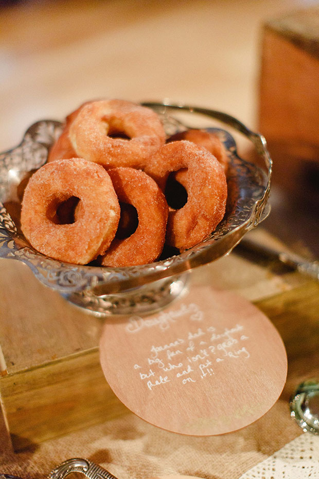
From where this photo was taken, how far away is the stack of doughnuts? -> 18.8in.
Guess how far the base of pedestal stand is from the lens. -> 21.3in.
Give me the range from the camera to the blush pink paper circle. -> 19.3in.
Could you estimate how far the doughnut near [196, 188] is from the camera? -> 18.6in.
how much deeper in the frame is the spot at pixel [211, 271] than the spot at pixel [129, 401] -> 5.2in.
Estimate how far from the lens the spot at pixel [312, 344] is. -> 22.8in.
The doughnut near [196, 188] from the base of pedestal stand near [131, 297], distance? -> 4.9in.
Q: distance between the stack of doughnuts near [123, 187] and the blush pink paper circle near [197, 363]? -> 5.9in.
